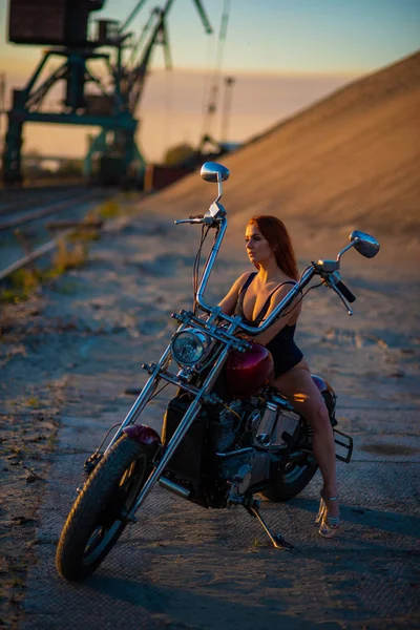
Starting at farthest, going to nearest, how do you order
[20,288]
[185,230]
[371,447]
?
[185,230]
[20,288]
[371,447]

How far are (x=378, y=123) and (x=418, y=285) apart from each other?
22.0 m

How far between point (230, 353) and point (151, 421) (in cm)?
277

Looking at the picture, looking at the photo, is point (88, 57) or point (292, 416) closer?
point (292, 416)

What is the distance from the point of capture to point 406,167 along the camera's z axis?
2938 centimetres

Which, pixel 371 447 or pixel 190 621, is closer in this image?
pixel 190 621

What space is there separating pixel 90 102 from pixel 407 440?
64024 mm

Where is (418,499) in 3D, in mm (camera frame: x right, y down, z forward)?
(1195, 1056, 5781)

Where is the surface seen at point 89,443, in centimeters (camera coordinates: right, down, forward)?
(-79, 84, 661)

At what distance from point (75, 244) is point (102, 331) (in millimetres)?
12724

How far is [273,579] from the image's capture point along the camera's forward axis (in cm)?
455

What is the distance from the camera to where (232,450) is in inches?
193

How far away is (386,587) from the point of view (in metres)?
4.51

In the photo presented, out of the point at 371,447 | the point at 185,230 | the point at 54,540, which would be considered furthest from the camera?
the point at 185,230

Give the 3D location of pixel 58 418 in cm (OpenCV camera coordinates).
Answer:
(-109, 74, 726)

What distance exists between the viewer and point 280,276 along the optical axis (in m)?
5.13

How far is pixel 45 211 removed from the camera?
35875 millimetres

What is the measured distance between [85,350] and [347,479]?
4496 millimetres

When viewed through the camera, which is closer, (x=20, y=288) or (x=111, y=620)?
(x=111, y=620)

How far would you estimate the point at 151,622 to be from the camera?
4.07 metres

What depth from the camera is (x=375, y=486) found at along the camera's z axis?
600 centimetres

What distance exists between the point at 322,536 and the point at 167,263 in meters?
13.8

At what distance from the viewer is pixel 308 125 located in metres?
46.5
